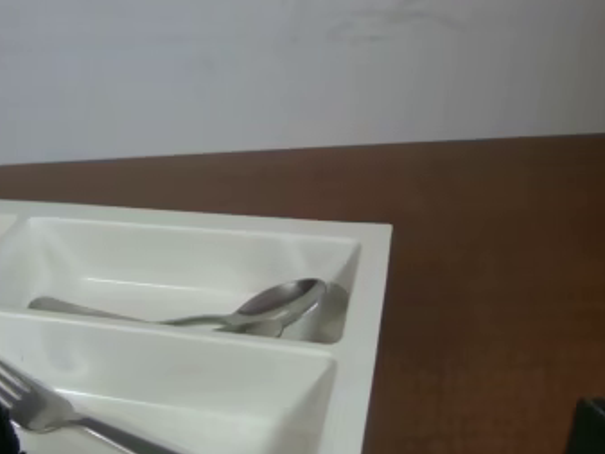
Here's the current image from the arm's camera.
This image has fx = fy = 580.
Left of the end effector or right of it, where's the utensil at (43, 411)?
left

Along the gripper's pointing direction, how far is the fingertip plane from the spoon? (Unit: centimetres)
23.5 centimetres

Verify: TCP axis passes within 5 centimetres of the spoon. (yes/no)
no

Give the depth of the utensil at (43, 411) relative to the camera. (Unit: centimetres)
31.8 centimetres

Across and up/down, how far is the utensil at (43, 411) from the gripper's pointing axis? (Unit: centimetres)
13.3 centimetres left and 16.1 centimetres down

